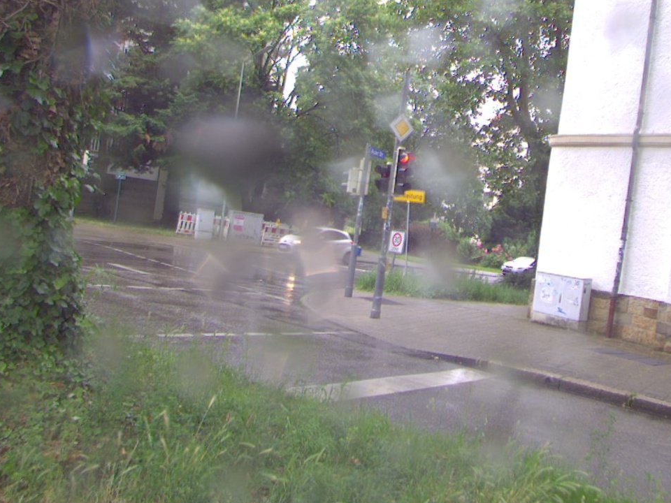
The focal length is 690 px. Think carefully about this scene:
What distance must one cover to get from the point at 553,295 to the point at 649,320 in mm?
1941

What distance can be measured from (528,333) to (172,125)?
24201 mm

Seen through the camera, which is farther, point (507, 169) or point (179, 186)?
point (179, 186)

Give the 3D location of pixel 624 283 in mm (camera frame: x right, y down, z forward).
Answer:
(5644, 596, 13113)

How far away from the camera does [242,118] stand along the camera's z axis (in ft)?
116

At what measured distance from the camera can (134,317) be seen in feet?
30.9

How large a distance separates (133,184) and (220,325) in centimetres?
4146

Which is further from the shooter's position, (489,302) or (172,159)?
(172,159)

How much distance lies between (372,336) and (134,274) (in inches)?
233

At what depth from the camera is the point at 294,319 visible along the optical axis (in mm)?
11828

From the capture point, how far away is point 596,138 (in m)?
13.7

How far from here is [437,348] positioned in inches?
411

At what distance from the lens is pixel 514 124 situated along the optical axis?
2375 centimetres

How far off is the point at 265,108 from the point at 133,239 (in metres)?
10.0

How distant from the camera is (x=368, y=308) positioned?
1477 centimetres

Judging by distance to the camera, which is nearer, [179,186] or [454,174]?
[454,174]

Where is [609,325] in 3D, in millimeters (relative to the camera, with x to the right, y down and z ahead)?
(5333, 1387, 13094)

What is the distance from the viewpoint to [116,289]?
5894mm

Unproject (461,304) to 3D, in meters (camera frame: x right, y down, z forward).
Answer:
(3.14, 1.25, 16.94)

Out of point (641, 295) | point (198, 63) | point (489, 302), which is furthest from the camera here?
point (198, 63)

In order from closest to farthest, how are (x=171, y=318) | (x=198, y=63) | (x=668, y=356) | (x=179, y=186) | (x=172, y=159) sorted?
(x=171, y=318) < (x=668, y=356) < (x=172, y=159) < (x=198, y=63) < (x=179, y=186)

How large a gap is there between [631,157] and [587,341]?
3.62 m

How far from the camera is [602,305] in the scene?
43.9 feet
